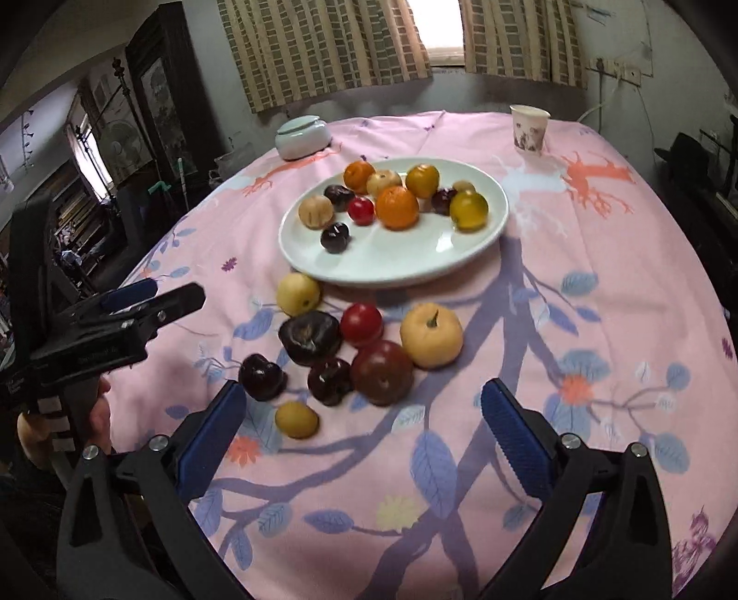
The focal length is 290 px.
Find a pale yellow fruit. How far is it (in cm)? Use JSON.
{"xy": [299, 292], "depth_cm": 24.1}
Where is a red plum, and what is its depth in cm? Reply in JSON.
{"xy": [361, 324], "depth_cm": 20.7}
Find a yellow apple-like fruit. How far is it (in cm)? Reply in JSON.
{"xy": [431, 336], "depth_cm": 18.1}
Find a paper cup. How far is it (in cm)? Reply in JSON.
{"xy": [530, 127], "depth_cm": 35.1}
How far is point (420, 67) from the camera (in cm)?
82.9
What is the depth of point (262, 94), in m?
1.102
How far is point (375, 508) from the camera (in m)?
0.130
